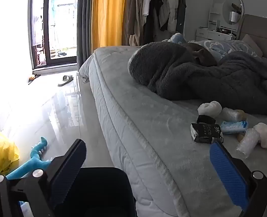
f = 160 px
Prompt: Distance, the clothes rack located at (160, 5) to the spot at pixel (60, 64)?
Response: About 166 centimeters.

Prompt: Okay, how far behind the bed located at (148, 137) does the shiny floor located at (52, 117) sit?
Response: About 77 centimeters.

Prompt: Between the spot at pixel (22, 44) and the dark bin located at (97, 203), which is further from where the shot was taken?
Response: The spot at pixel (22, 44).

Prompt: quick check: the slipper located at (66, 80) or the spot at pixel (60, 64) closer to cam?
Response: The slipper located at (66, 80).

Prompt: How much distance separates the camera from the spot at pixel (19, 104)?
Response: About 125 centimeters.

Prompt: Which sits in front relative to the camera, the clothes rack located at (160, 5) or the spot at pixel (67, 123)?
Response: The spot at pixel (67, 123).

